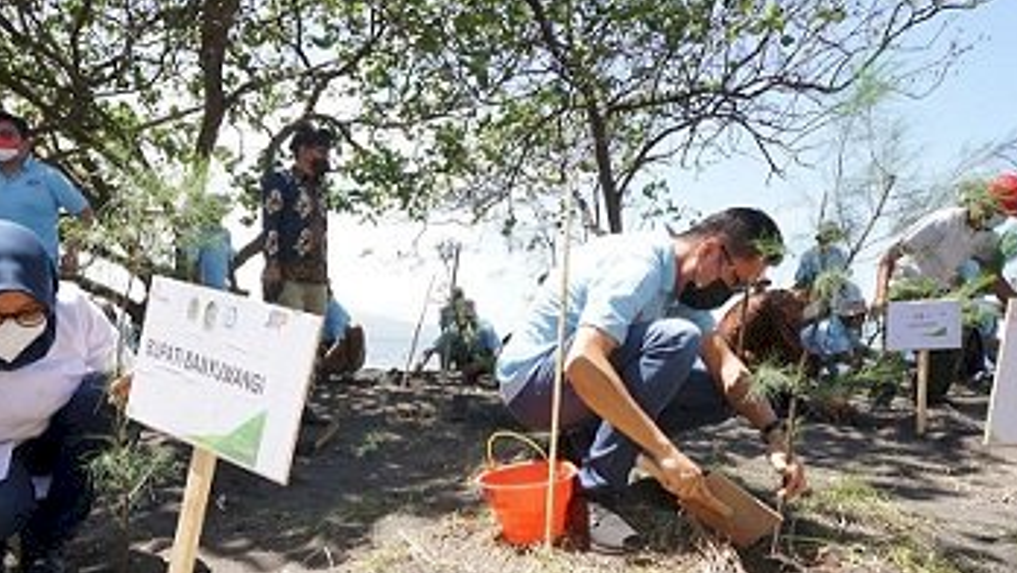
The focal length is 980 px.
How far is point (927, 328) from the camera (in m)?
5.30
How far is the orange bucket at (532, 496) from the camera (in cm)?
291.6
